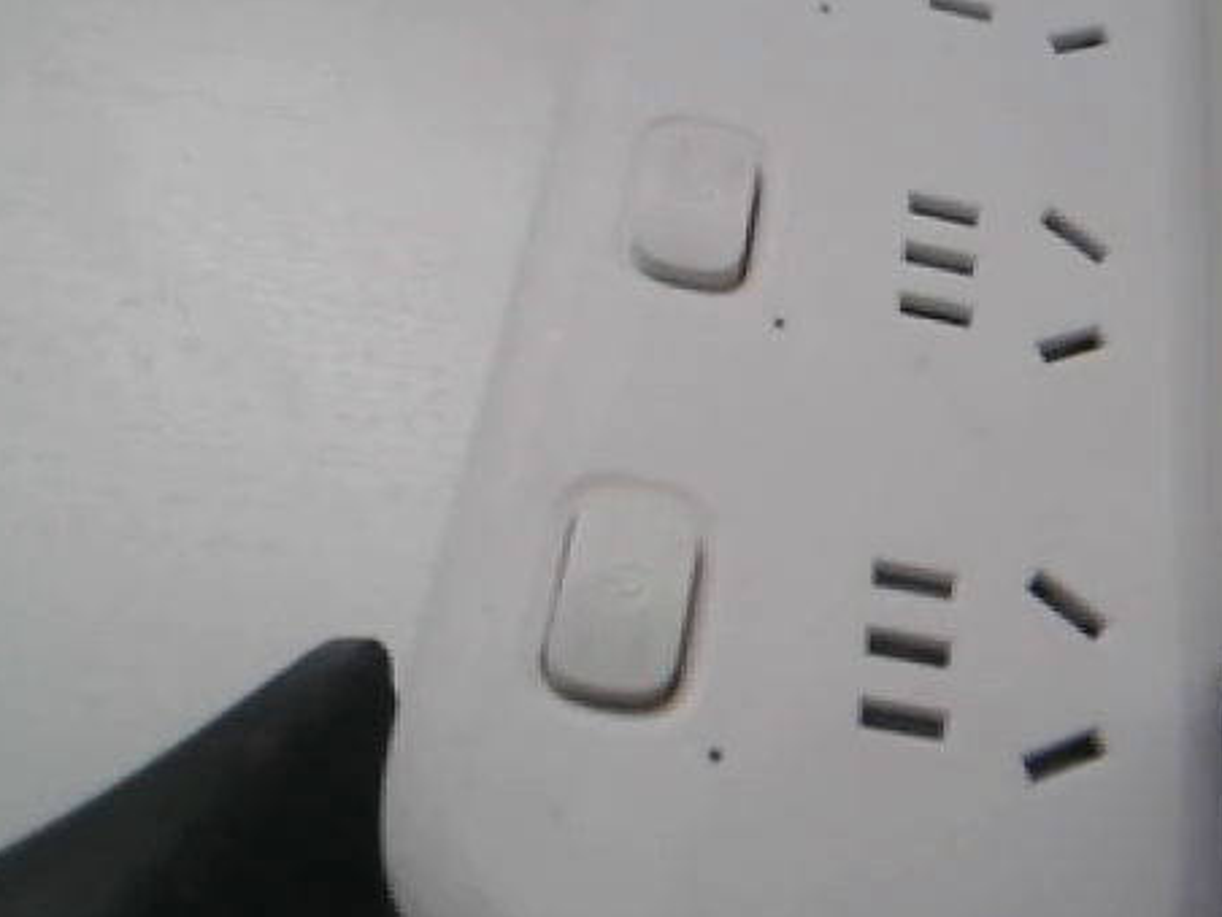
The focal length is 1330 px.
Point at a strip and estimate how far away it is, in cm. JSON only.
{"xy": [831, 894], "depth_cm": 9.3}
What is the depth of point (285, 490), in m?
0.13
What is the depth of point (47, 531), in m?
0.12
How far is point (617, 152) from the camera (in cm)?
11.7
